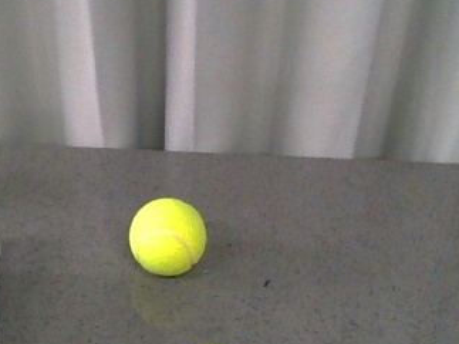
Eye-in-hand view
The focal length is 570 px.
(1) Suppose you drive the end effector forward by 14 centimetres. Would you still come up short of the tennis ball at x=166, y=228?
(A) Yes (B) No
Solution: A
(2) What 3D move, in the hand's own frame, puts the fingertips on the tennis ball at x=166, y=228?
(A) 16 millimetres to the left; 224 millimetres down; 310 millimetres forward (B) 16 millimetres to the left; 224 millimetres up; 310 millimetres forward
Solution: A
